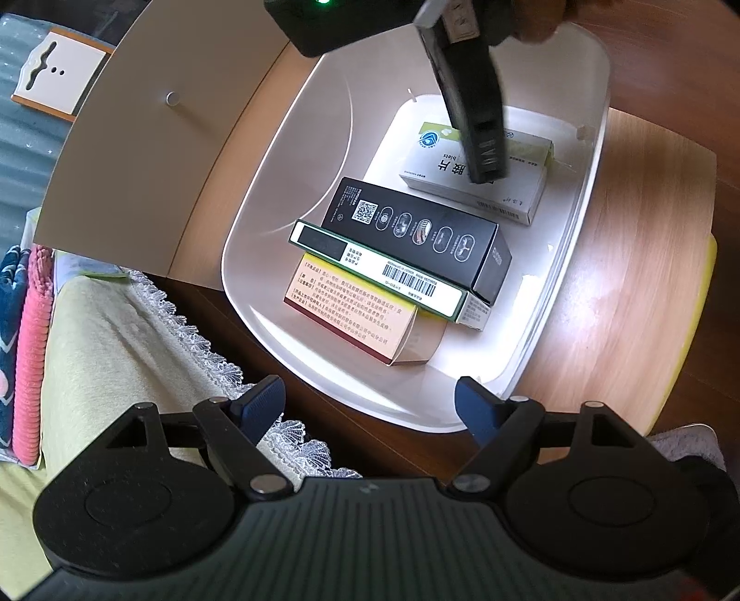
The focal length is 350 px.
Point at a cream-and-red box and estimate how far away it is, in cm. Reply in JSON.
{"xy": [352, 319], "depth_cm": 23.1}
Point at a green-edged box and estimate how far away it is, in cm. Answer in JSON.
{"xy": [384, 273], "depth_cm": 21.2}
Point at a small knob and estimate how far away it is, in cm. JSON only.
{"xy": [173, 99], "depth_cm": 28.7}
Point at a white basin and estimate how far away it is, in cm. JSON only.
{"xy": [296, 162], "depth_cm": 27.3}
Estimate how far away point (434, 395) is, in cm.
21.0
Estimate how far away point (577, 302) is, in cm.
23.0
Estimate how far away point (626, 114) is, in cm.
21.6
